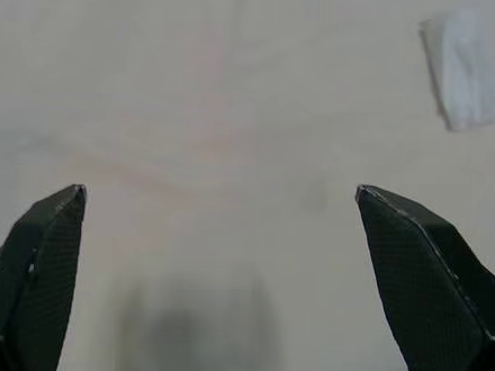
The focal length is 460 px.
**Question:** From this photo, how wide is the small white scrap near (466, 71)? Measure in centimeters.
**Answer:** Roughly 5.0 cm.

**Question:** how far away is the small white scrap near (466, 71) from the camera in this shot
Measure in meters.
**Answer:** Roughly 0.341 m.

